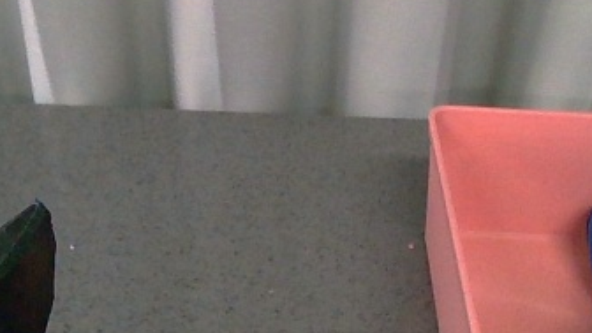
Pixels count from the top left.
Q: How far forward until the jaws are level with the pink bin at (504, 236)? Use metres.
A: Close to 0.304 m.
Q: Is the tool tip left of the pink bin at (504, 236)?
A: yes
